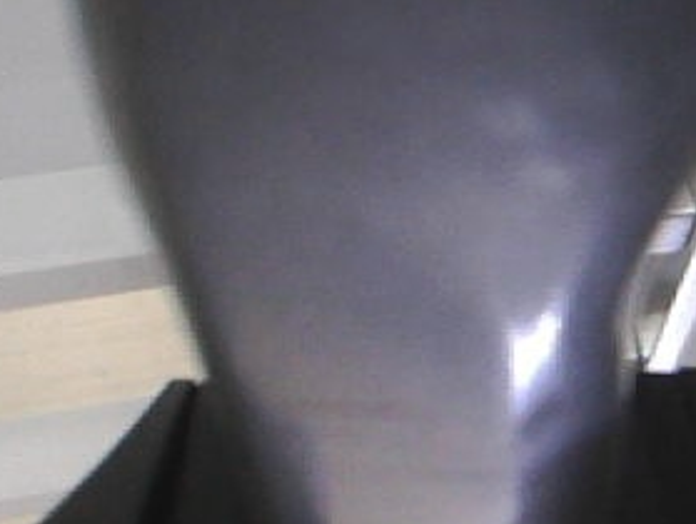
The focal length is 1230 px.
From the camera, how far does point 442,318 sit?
8.2 cm

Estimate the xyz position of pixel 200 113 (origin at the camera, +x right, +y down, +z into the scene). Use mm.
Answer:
(-12, -12, 102)

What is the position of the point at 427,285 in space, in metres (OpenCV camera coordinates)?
(0.005, 0.002, 0.081)

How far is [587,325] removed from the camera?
8.6 centimetres

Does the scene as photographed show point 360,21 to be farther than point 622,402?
No

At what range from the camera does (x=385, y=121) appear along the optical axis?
76 millimetres

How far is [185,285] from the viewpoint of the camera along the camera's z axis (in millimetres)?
81

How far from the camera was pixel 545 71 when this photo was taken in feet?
0.261

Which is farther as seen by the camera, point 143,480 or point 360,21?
point 143,480

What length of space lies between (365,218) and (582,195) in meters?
0.014

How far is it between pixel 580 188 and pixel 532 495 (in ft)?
0.090

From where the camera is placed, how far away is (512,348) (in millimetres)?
85

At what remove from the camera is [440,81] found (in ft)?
0.247

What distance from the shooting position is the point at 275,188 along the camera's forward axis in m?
0.081

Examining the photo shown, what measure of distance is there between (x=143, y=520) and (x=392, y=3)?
4.3 centimetres

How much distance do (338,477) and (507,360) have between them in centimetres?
1.5

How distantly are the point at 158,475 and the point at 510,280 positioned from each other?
3.4 centimetres

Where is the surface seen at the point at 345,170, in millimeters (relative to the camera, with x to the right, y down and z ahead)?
(0, -6, 78)

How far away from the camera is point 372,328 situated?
0.082m
